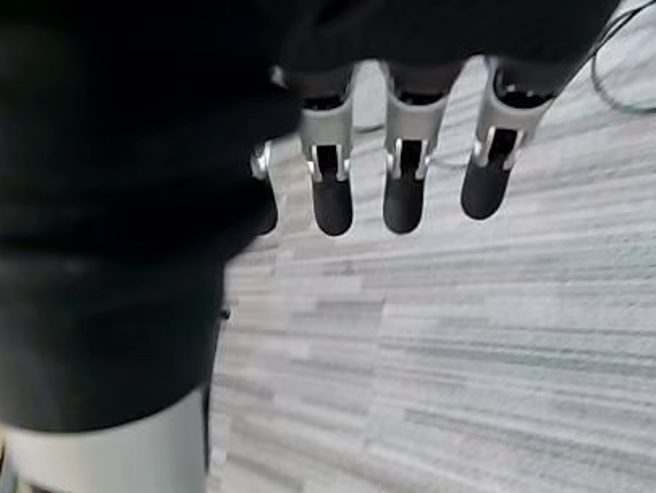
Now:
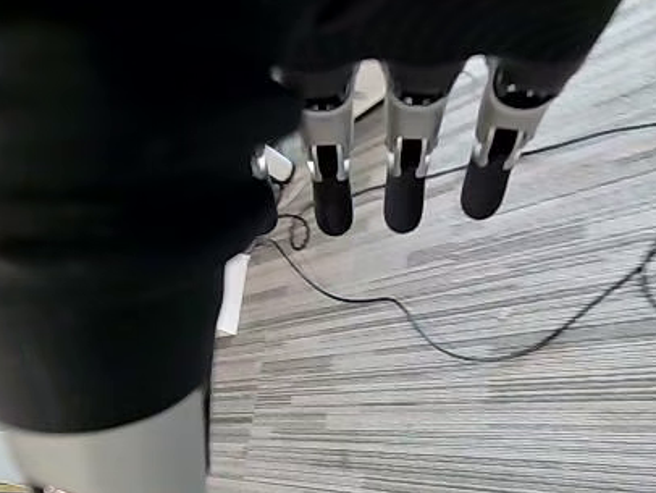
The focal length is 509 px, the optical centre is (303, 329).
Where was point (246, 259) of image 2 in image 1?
hidden
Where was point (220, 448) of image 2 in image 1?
[252, 272]
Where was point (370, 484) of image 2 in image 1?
[366, 284]
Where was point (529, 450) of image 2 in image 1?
[490, 240]
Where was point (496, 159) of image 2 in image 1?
on the gripper
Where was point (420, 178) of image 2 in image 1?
on the gripper
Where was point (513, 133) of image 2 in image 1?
on the gripper
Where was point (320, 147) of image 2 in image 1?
on the gripper
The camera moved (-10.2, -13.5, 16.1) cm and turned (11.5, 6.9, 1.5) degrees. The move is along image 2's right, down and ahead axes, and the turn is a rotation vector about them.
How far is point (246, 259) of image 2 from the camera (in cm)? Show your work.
In image 1: hidden, so can't triangulate
Depth ≈ 118.6 cm
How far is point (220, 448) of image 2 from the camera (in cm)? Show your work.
In image 1: (252, 272)
Lens distortion: small
With the camera's turn undone = (252, 272) rotated by (-11.5, -6.9, -1.5) degrees = (189, 377)
Shift in y = 377 − 448 = -71 px
Pixels from centre = 377 − 329 = 48 px
Depth = (focal length × move down − pixels from centre × move ahead) ÷ shift = (509 × (-13.5) − 48 × 16.1) ÷ (-71) = (-6871.5 − 772.8) ÷ (-71) = -7644.3 ÷ (-71) = 107.7 cm
